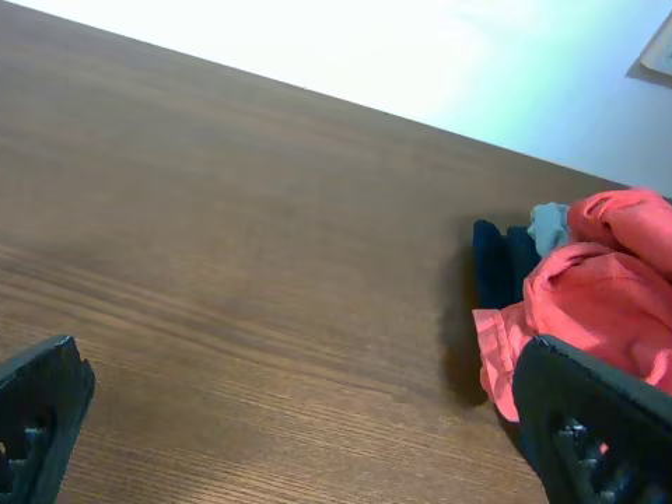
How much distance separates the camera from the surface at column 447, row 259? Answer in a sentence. From where the picture was taken, the surface at column 447, row 259 is about 41.6 cm away.
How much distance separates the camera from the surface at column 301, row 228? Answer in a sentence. From where the picture was taken, the surface at column 301, row 228 is about 38.7 cm away.
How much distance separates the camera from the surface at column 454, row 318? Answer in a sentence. From where the picture was taken, the surface at column 454, row 318 is about 36.1 cm away.
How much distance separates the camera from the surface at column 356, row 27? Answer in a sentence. From where the picture was taken, the surface at column 356, row 27 is about 54.0 cm away.
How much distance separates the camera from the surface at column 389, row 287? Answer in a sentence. From where the picture was taken, the surface at column 389, row 287 is about 36.6 cm away.
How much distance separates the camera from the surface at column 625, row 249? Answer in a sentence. From where the picture was taken, the surface at column 625, row 249 is about 29.6 cm away.
